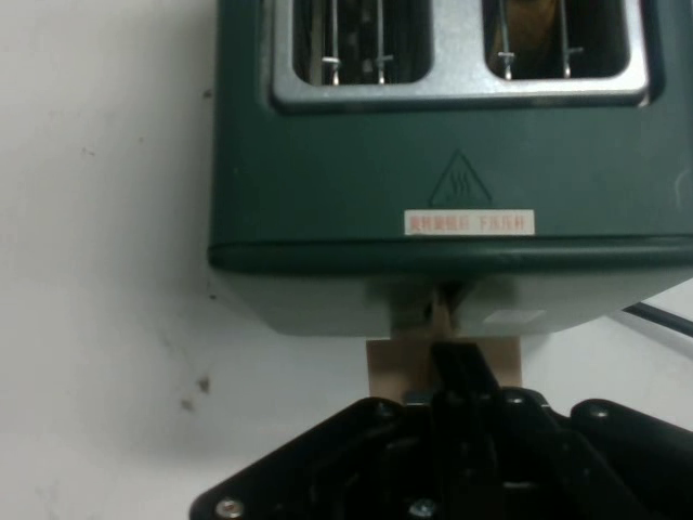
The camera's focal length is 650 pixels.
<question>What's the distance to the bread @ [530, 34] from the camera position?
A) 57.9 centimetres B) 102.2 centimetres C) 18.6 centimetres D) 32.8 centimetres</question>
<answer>C</answer>
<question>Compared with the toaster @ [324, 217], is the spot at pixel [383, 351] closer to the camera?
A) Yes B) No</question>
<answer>B</answer>
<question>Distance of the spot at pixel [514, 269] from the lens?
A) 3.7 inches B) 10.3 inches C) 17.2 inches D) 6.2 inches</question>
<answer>D</answer>
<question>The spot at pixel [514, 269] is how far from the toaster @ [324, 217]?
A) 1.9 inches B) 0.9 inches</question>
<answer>A</answer>
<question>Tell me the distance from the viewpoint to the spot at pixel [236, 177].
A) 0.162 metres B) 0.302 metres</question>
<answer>A</answer>
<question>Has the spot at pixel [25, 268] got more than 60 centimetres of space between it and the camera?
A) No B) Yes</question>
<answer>A</answer>
